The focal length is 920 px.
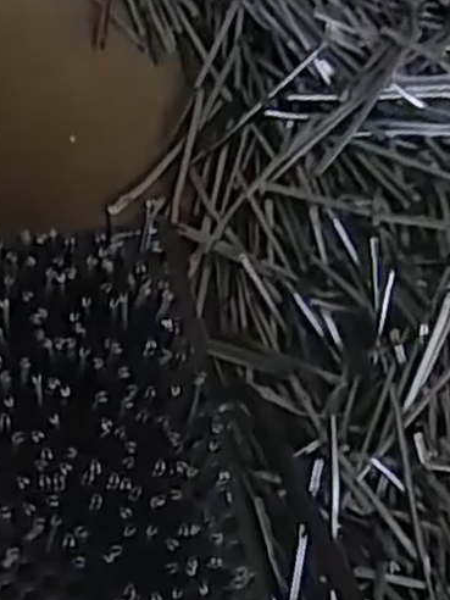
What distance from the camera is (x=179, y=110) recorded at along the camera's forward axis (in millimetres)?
568

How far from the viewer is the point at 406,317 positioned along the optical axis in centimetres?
48.0

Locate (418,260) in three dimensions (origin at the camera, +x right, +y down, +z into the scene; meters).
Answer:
(0.103, -0.020, 0.503)

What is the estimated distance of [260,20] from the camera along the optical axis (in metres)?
0.575

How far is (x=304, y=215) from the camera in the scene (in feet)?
1.709

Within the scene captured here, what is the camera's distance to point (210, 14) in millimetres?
591

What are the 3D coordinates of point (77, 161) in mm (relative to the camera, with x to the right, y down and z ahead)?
(-87, -79, 558)

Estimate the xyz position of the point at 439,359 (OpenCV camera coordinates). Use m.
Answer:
(0.106, 0.030, 0.456)

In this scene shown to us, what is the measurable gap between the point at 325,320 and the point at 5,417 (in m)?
0.187

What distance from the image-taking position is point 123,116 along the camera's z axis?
22.15 inches

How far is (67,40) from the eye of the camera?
0.585 m

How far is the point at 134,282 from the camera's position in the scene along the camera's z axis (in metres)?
0.390

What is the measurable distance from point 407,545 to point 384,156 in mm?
225

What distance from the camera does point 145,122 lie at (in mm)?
561

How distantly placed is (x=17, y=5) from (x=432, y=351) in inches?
13.02

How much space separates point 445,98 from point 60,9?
23.8 centimetres

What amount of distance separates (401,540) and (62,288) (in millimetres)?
199
